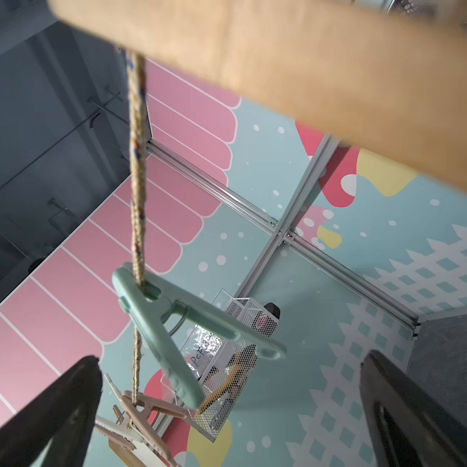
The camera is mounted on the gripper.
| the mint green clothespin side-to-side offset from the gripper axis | 3.2 cm left |
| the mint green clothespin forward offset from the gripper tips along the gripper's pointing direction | 1.7 cm |
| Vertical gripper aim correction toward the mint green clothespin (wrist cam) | up |
